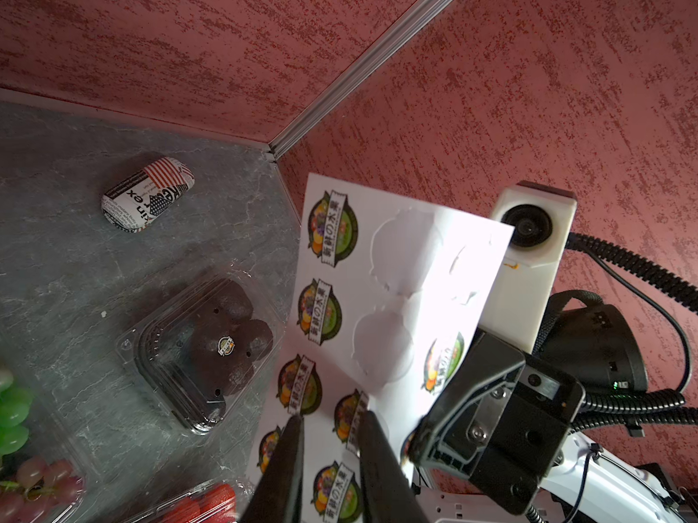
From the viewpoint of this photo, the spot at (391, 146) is 71.1 cm away.
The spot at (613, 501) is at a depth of 32.1 cm.
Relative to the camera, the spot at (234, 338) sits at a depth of 41.3 cm.
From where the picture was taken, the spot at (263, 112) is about 68.2 cm away.
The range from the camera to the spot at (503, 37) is 58.2 cm.
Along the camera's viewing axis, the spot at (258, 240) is 61.9 cm out.
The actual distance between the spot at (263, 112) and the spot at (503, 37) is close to 51.2 cm.
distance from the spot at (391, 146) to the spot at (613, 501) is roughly 64.7 cm
